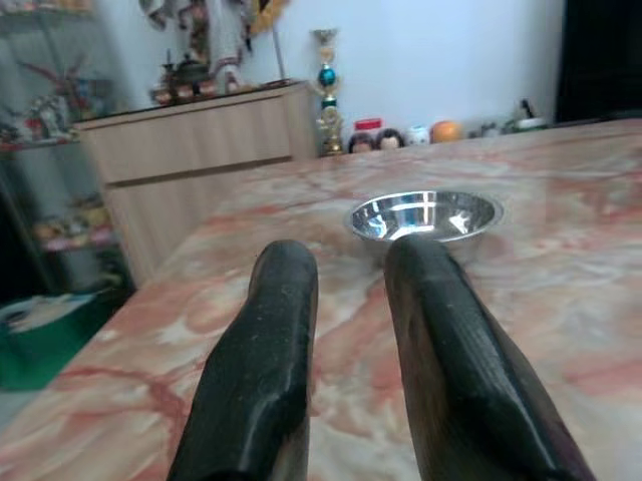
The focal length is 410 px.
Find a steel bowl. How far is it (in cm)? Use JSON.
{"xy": [425, 214], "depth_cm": 42.4}
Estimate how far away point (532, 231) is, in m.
0.42
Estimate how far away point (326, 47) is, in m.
1.45
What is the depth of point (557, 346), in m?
0.26
